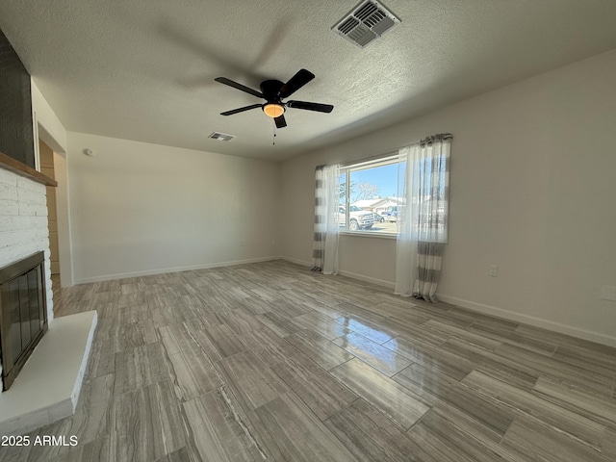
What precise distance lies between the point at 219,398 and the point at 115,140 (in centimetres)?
474

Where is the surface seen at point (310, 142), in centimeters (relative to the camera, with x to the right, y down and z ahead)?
(5, -169, 455)

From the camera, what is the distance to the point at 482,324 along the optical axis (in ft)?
8.14

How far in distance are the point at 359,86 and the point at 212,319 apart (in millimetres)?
3001

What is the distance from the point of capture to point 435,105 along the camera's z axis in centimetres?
298

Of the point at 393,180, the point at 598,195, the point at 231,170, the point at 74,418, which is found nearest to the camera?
the point at 74,418

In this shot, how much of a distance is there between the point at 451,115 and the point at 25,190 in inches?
169

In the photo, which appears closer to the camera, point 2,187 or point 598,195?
point 2,187

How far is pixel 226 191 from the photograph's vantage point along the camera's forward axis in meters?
5.45

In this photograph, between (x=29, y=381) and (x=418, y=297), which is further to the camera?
(x=418, y=297)

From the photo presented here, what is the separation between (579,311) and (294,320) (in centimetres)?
271

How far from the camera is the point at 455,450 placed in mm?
1149

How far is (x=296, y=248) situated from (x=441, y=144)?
3.71 meters

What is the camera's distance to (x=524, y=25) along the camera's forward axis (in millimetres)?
1725

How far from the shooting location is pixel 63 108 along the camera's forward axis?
300cm

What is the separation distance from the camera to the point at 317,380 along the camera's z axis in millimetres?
1646

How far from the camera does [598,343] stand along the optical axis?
2.10m

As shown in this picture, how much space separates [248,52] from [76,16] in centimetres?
116

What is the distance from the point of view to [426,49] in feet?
6.46

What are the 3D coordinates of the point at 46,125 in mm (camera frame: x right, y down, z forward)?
(-3064, -1236, 2789)

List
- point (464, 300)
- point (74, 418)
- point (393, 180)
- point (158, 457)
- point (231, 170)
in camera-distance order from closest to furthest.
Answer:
point (158, 457)
point (74, 418)
point (464, 300)
point (393, 180)
point (231, 170)

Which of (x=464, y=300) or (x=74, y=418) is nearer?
(x=74, y=418)

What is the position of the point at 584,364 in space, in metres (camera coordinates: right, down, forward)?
(2.12, 1.02, 1.82)
